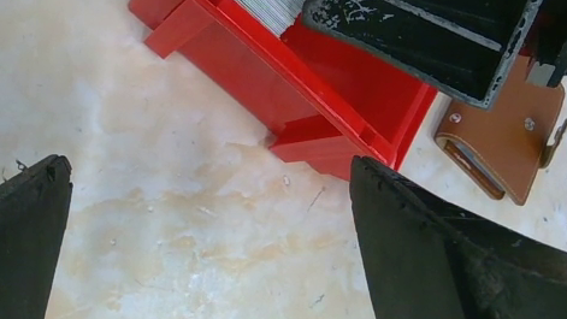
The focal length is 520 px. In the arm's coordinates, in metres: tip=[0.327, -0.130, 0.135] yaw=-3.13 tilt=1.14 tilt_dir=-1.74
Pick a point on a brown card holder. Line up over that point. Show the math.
Brown card holder: at (491, 139)
Where the gripper would land: (116, 193)
Offset right in the picture: about 0.241 m
Offset up in the picture: about 0.041 m
Picture right, in the arm's axes = (cos(yaw), sin(yaw)) = (cos(-3.13), sin(-3.13)) = (-1.000, -0.012)
Picture up, in the arm's axes = (-sin(yaw), cos(yaw)) = (0.012, -1.000)
Move = offset right * picture right + offset up * picture up = 0.241 * (-1.000, -0.012) + 0.041 * (0.012, -1.000) = (-0.241, -0.044) m
New position = tip + move = (0.327, -0.130) + (-0.241, -0.044) = (0.086, -0.174) m
Distance to move = sqrt((-0.241)^2 + (-0.044)^2) = 0.245 m
Lined up already (within 0.02 m)? 0.245 >= 0.02, so no
